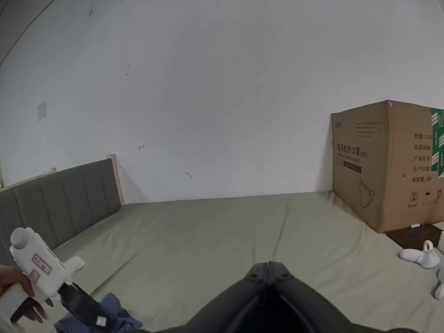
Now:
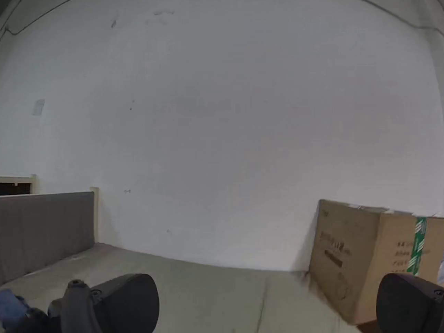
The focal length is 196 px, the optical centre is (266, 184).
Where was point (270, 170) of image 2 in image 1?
[273, 92]
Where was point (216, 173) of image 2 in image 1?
[220, 106]
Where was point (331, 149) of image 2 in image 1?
[333, 62]
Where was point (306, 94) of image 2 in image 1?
[295, 15]
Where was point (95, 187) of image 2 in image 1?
[111, 154]
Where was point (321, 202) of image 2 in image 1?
[332, 116]
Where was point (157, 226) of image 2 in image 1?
[175, 172]
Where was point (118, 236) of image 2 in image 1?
[142, 193]
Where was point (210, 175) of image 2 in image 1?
[216, 109]
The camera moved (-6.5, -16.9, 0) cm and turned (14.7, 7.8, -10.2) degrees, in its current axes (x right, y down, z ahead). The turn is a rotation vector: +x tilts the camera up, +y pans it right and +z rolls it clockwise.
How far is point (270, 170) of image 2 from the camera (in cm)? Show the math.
In image 1: (273, 92)
Lens distortion: too large to triangulate
Depth ~ 120.7 cm
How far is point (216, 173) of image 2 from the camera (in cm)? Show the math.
In image 1: (220, 106)
Lens distortion: too large to triangulate
Depth ~ 116.0 cm
